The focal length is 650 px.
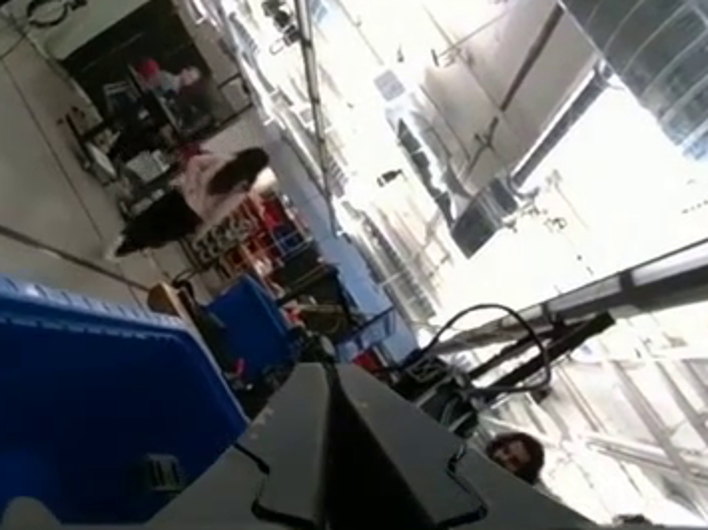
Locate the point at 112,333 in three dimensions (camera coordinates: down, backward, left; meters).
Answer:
(0.050, -0.457, 0.177)

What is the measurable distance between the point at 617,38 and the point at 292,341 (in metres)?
1.79

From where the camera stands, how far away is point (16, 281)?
0.32 m

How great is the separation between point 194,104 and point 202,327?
15.107 ft

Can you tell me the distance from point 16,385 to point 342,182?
5784 mm

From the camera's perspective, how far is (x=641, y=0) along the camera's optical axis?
2.58 metres

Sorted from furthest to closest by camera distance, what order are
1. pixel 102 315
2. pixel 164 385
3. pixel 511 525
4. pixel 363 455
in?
pixel 164 385
pixel 102 315
pixel 363 455
pixel 511 525

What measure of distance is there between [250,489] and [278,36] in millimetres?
6377

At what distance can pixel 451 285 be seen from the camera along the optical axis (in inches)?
232.32

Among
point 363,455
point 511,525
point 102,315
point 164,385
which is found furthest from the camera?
point 164,385

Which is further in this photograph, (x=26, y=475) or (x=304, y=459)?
(x=26, y=475)

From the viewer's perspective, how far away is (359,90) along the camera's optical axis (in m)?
6.11

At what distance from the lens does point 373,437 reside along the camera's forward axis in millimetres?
78

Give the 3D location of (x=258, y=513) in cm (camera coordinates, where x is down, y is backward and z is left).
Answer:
(2.3, -5.9, 0.9)

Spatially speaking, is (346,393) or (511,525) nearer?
(511,525)

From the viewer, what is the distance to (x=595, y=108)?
3.63 metres

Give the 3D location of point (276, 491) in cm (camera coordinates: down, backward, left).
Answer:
(2.2, -6.3, 0.8)

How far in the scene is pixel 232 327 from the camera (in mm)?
2144

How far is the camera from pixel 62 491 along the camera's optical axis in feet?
2.07

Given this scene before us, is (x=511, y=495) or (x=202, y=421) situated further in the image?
(x=202, y=421)

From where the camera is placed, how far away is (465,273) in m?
5.87

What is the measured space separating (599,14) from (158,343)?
105.28 inches

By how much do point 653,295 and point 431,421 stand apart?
3010mm
